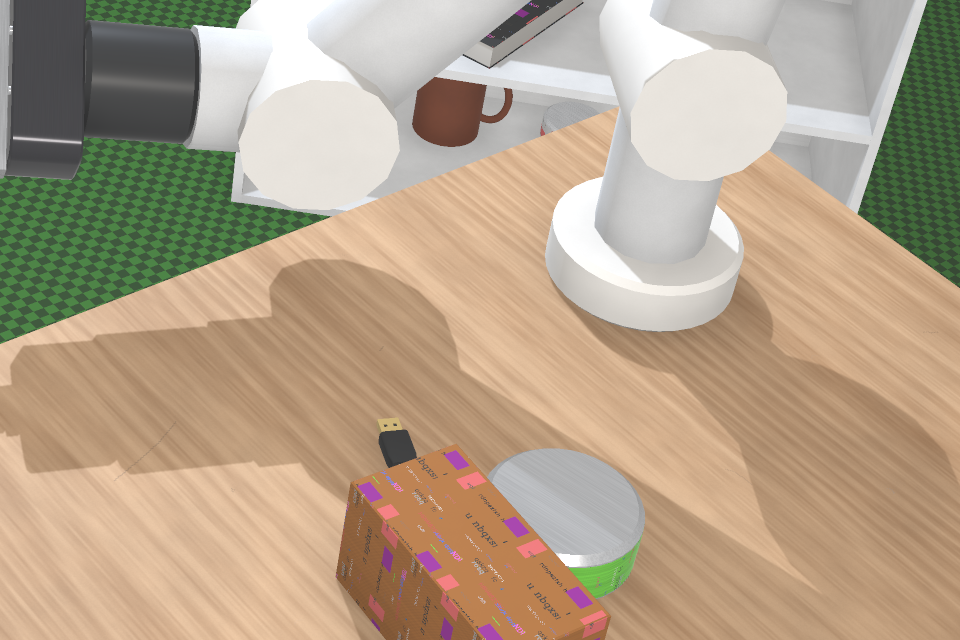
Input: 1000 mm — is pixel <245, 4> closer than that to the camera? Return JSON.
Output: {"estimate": false}
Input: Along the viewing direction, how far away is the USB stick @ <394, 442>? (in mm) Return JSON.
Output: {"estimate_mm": 1171}
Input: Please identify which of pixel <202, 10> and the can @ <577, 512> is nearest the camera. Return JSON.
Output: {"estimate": "can @ <577, 512>"}
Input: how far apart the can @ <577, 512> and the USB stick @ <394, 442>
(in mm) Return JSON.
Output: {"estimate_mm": 116}
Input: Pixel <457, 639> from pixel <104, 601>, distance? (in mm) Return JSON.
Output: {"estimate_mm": 180}
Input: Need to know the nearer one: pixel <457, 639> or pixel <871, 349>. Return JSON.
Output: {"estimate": "pixel <457, 639>"}
